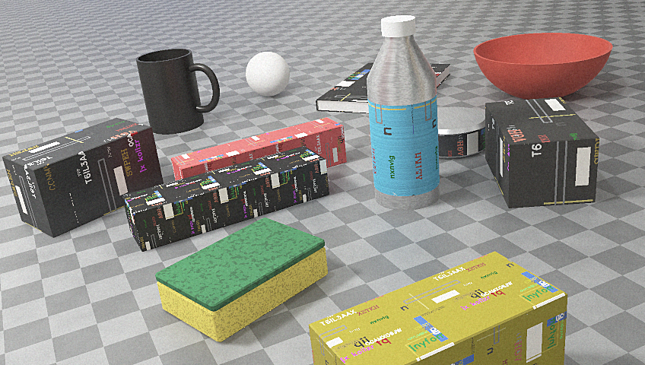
The bowl near column 542, row 52 is how far from the camera?
0.983 meters
Which object lies further away from the lens, the mug near column 174, row 90 or the sponge near column 241, row 277?
the mug
Say the depth of the ball near column 268, row 74.
0.999 meters
